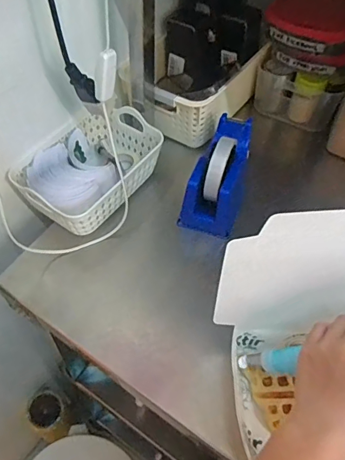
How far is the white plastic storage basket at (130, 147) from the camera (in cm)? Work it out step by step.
Opposite edges: (38, 213), (140, 113)
Physical span ~ 21.2 cm
Span in pixels = sqrt((140 - 38)**2 + (213 - 113)**2) = 143 px
Focal length ~ 430 px
Distance = focal length * physical span / span in pixels = 430 * 21.2 / 143 = 63.7 cm
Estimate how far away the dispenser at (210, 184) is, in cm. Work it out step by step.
Opposite edges: (232, 118), (203, 233)
Physical span ~ 16.7 cm
Span in pixels = sqrt((232 - 203)**2 + (233 - 118)**2) = 119 px
Distance = focal length * physical span / span in pixels = 430 * 16.7 / 119 = 60.3 cm
